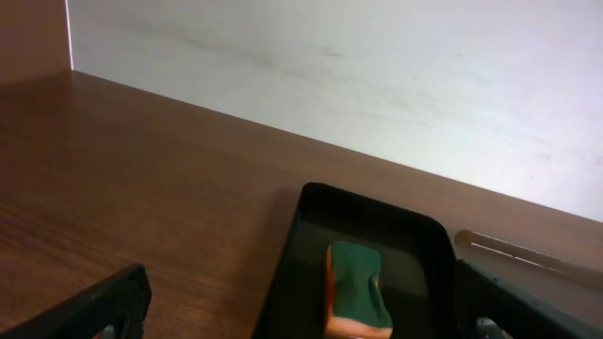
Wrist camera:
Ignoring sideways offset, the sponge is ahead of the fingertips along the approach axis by 104 millimetres.
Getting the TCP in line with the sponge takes 45 millimetres to the right and 154 millimetres down.
